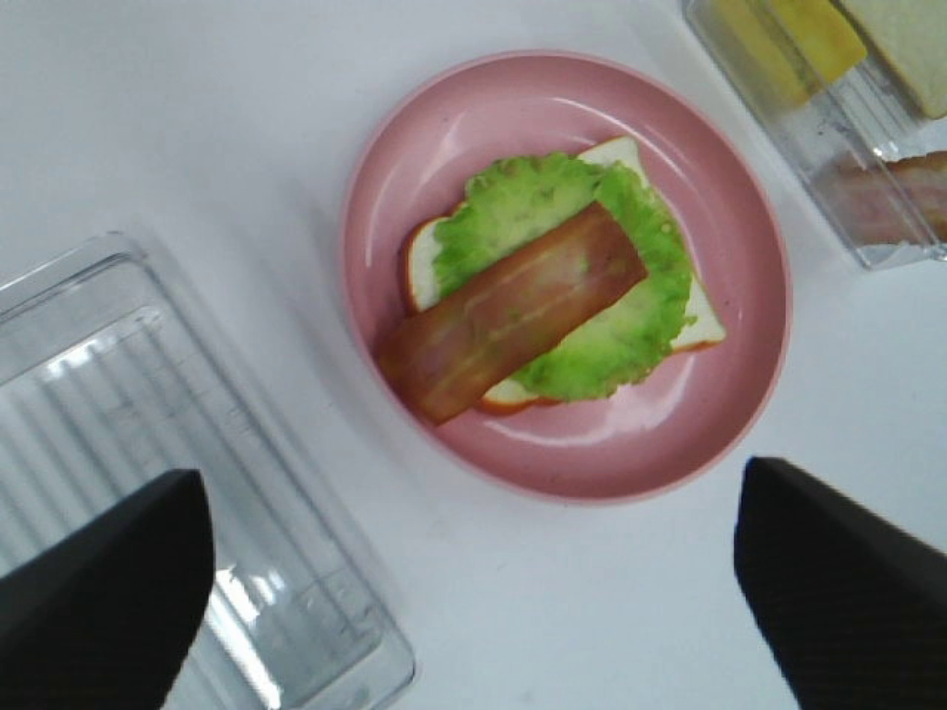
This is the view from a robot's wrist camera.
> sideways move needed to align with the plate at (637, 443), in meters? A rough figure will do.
Right: 0.08 meters
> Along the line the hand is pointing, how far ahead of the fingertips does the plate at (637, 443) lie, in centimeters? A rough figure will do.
19 centimeters
